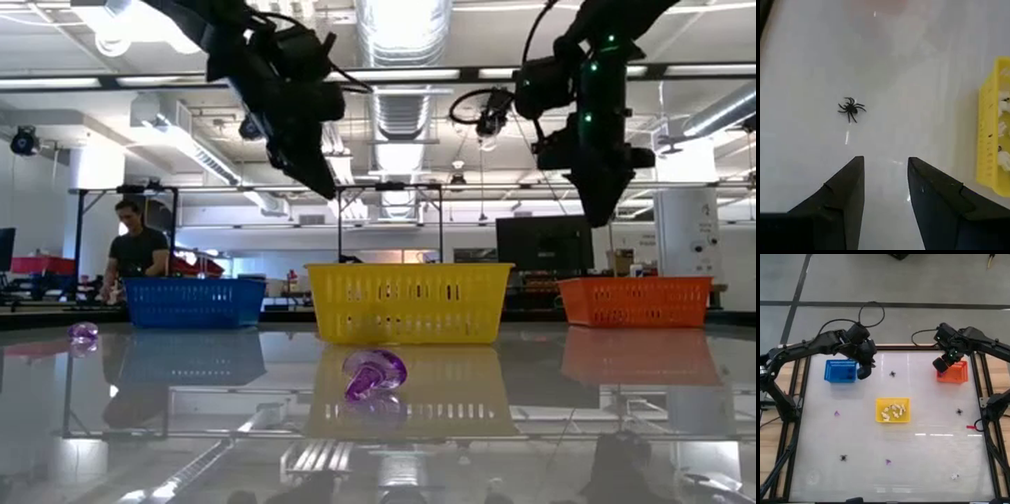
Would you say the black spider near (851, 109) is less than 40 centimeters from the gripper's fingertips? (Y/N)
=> Y
